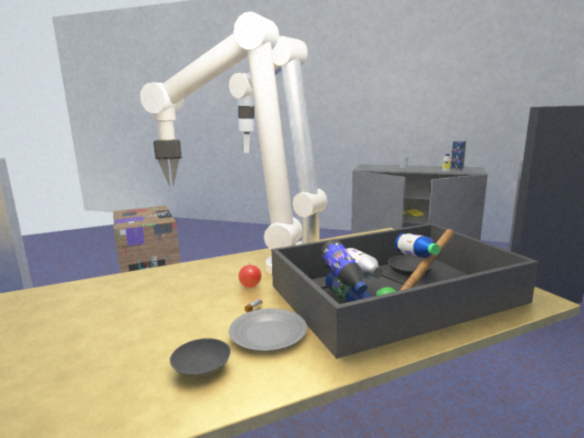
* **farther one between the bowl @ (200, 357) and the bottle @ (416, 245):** the bottle
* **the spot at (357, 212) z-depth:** 113.9in
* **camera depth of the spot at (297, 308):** 40.8in
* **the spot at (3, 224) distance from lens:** 57.0in
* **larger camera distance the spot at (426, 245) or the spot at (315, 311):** the spot at (426, 245)
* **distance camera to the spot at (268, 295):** 45.3in
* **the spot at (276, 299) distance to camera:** 44.1in
